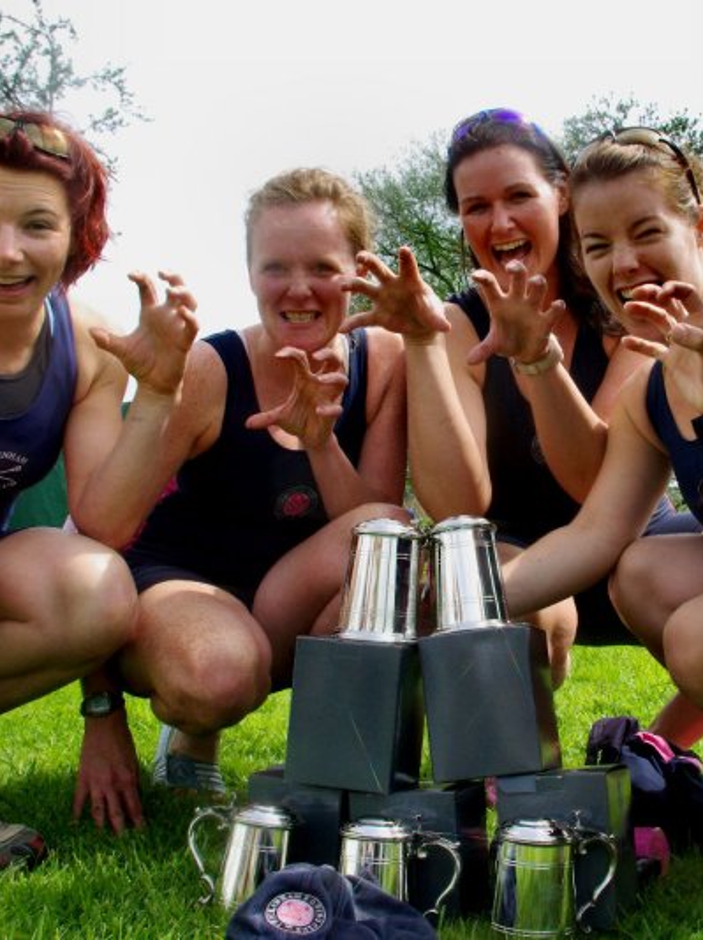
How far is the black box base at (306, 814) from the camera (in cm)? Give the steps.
Opposite edges: (247, 799), (348, 799)
True span ≈ 20.2 cm
Span in the image = 348 − 247 = 101 px
Focal length ≈ 1180 px
Distance from the camera = focal length × true span / span in the image = 1180 × 20.2 / 101 = 236.0 cm
